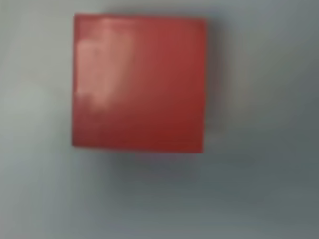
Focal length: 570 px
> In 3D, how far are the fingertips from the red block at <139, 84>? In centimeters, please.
~6.0 cm
